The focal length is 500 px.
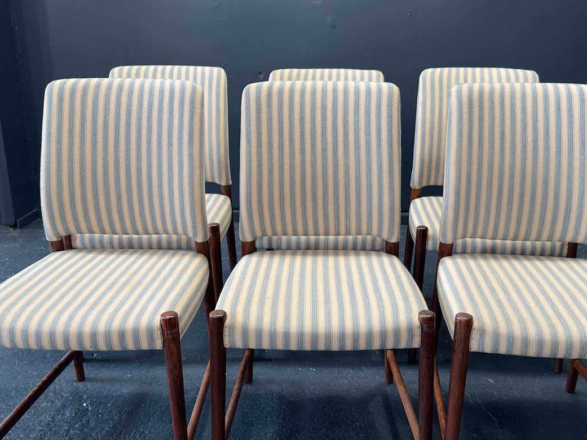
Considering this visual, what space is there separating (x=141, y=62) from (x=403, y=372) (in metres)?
2.25

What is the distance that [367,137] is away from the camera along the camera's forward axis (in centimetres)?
138

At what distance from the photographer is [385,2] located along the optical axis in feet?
8.81

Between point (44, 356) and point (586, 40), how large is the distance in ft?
9.85

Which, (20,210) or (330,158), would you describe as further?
(20,210)

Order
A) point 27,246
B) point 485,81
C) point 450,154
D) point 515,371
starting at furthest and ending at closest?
1. point 27,246
2. point 485,81
3. point 515,371
4. point 450,154

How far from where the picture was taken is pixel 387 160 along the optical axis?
138cm

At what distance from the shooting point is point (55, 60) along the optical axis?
9.61 ft

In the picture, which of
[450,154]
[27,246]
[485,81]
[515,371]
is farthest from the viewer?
[27,246]

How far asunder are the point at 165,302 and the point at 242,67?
1995 millimetres

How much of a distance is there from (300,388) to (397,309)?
2.04 ft

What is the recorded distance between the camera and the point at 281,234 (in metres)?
1.46

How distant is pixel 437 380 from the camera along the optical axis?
1.40m

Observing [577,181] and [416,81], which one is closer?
[577,181]

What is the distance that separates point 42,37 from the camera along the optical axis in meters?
2.90

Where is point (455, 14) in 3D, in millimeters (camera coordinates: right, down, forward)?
(895, -1133, 2671)

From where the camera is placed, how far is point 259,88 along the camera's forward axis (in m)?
1.37

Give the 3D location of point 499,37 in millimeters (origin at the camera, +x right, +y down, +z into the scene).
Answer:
(1148, -1015, 2692)

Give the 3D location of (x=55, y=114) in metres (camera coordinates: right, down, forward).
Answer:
(-0.64, -0.28, 1.36)

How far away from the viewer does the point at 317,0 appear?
107 inches

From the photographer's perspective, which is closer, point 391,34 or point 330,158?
point 330,158

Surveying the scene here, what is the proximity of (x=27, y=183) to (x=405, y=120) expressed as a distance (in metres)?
2.30

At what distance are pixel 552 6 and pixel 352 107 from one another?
1.95 m
